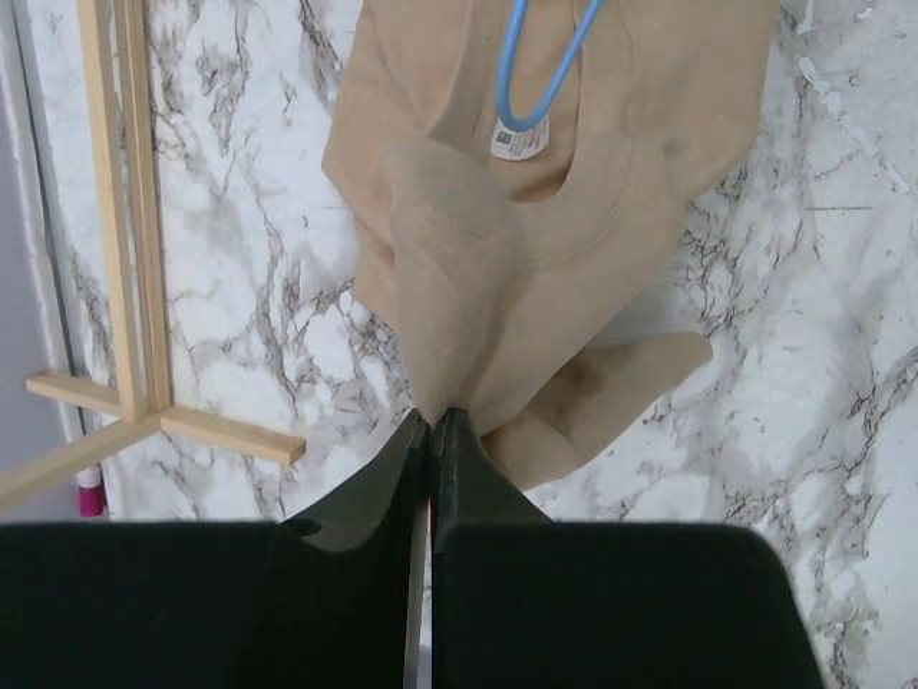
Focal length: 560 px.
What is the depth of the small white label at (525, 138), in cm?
25.6
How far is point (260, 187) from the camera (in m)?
0.41
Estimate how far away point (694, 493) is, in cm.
38.0
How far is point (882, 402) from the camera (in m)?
0.33
